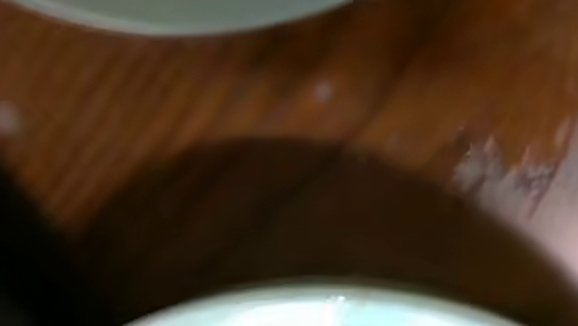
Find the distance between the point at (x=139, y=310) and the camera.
16.9 cm
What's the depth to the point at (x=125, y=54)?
14.5 cm
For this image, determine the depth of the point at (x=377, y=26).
12.7 cm
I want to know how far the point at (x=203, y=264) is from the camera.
15.8 cm
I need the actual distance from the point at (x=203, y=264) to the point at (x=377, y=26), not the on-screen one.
7.6 cm
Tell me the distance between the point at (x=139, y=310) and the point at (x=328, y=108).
8.1 cm
